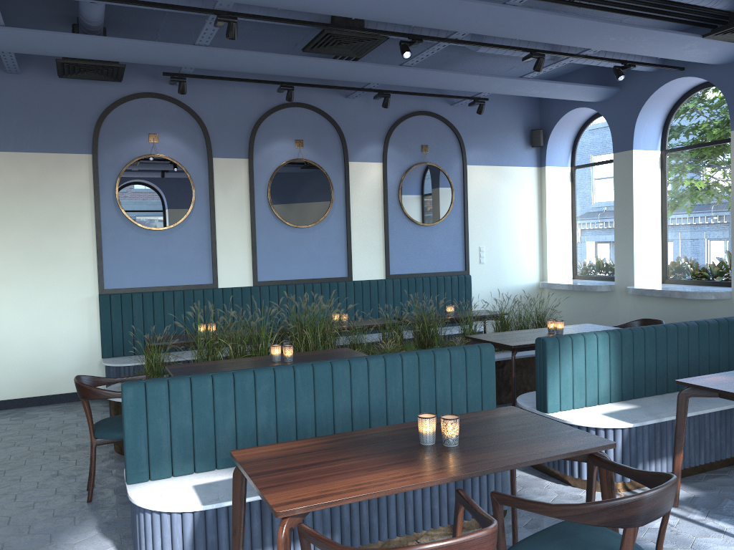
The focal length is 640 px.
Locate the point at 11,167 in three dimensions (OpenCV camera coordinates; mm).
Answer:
(-3696, -1120, 6601)

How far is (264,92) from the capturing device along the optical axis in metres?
7.67

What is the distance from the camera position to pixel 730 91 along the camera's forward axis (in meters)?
6.63

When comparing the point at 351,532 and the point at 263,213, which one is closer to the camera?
the point at 351,532

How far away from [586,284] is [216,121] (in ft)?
16.8

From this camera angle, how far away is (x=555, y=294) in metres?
9.24

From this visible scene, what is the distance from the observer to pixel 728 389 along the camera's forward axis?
3.46 m

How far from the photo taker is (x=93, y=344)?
22.9 ft

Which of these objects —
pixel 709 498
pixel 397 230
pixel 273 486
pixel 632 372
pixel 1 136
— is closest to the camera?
pixel 273 486

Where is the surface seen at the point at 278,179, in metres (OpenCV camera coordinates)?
(-1.08, -1.17, 7.76)

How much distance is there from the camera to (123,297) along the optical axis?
702 cm

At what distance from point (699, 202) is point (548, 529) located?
20.8 ft

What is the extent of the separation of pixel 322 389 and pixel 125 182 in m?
4.59

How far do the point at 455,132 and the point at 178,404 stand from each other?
6505 millimetres

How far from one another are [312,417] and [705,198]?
6102 millimetres

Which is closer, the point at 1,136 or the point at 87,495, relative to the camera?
the point at 87,495

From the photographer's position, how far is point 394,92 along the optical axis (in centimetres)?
778

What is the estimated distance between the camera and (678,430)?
3.71m

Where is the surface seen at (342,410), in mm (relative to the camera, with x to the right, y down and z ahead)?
(-139, 765, 3581)

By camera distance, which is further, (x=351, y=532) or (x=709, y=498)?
(x=709, y=498)

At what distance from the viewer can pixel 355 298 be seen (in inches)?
321

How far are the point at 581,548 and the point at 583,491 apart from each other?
188cm

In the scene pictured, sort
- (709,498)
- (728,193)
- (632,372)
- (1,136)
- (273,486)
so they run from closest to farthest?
1. (273,486)
2. (709,498)
3. (632,372)
4. (1,136)
5. (728,193)
